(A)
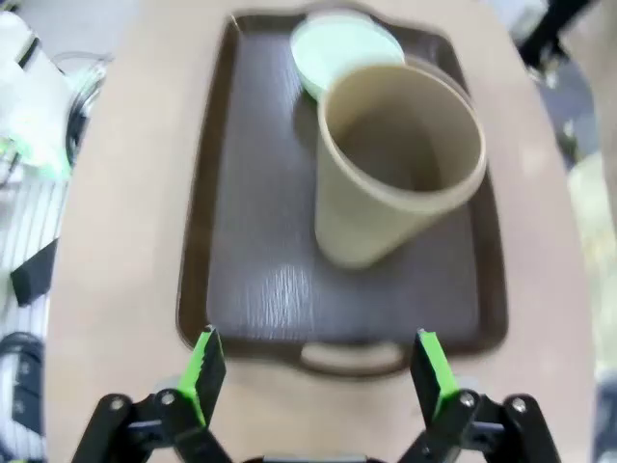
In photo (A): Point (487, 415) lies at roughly 9 centimeters from the camera.
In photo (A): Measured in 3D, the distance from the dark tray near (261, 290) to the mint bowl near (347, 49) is 27 centimeters.
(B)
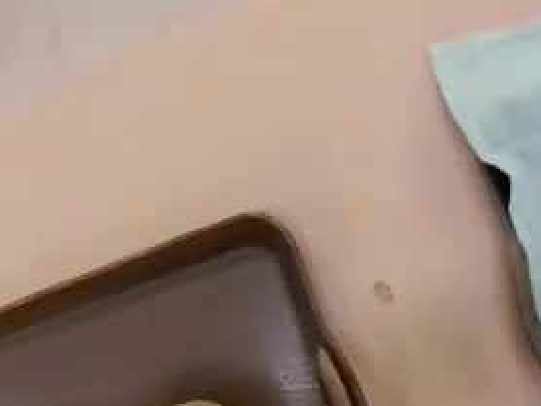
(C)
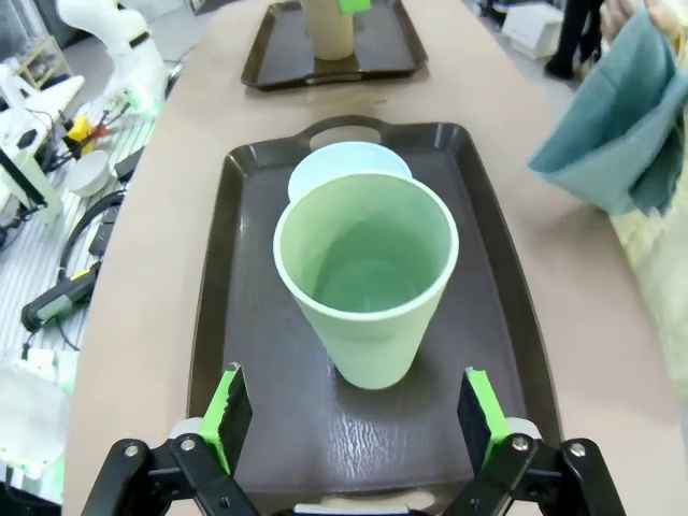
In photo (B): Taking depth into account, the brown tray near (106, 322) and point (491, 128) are 30 centimeters apart.
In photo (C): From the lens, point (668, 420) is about 24 centimeters away.
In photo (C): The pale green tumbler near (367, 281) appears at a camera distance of 26 centimeters.
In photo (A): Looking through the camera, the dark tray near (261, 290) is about 29 centimeters away.
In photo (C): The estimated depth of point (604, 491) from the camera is 7 centimeters.
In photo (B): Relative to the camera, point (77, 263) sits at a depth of 50 centimeters.
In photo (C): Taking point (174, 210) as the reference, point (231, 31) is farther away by 27 centimeters.
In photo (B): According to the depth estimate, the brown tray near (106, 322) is 49 centimeters from the camera.
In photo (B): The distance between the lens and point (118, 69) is 51 centimeters.
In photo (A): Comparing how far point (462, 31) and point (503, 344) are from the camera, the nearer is point (503, 344).
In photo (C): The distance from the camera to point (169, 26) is 303 centimeters.
